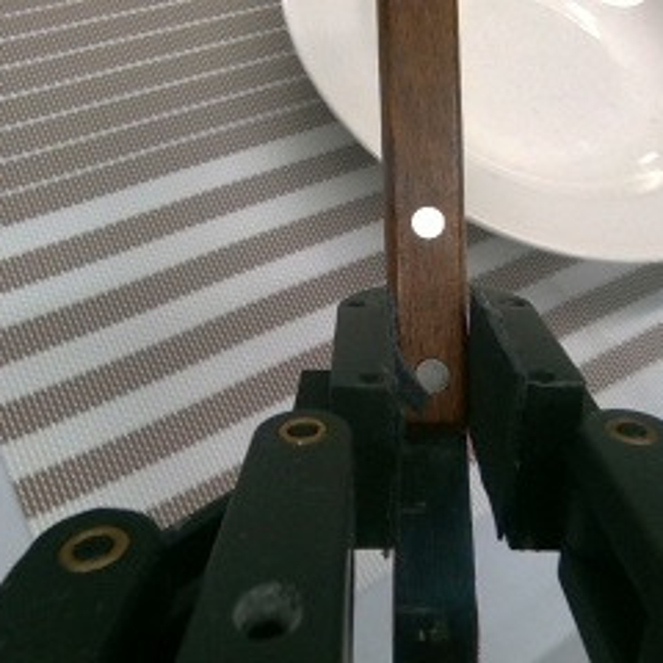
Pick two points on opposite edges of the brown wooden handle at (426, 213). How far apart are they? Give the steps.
Real span ≈ 1.3 cm
Opposite edges: (384, 215), (462, 212)
Apparent span = √((462 - 384)² + (215 - 212)²) = 78 px
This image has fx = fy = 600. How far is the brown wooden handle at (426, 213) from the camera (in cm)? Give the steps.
Depth = focal length × real span / apparent span = 600 × 1.3 / 78 = 10.0 cm
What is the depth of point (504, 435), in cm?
8.3
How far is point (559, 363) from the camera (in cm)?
8.1
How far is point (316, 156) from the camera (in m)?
0.23
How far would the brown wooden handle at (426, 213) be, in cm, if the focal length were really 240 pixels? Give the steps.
Depth = focal length × real span / apparent span = 240 × 1.3 / 78 = 4.0 cm
